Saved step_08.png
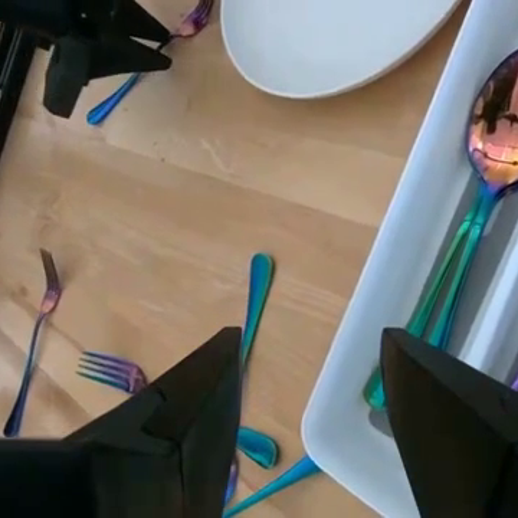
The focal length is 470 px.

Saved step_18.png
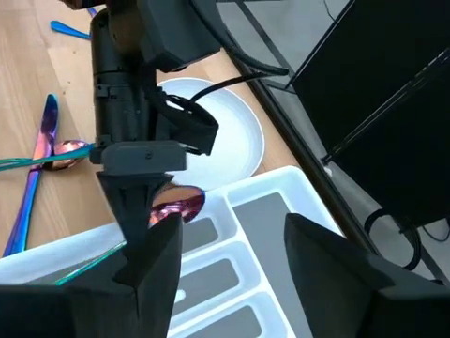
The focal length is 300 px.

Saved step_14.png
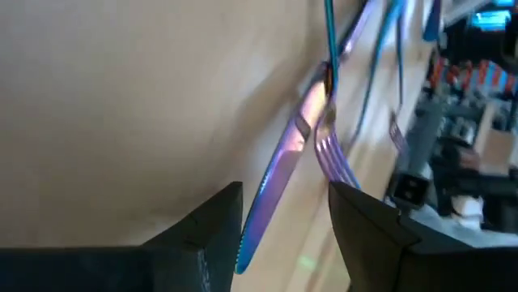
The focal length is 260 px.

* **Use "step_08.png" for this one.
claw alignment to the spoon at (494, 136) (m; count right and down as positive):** (+0.103, -0.033)
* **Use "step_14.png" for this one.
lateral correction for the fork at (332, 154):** right
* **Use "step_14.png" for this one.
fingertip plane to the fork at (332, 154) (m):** 0.070
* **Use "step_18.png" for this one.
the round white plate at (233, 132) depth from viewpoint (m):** 0.474
